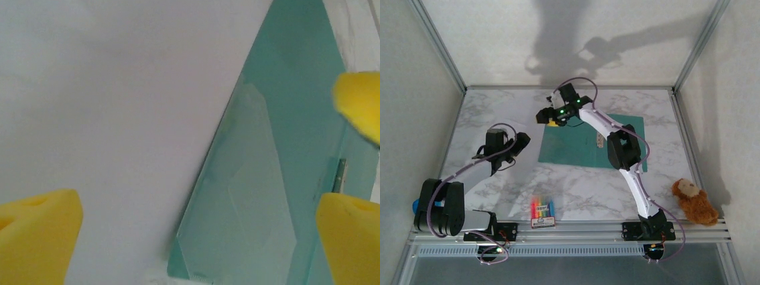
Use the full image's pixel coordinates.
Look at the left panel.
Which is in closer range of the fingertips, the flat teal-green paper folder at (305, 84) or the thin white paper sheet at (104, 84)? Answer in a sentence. Of the flat teal-green paper folder at (305, 84) and the thin white paper sheet at (104, 84), the one the claw is nearest to is the thin white paper sheet.
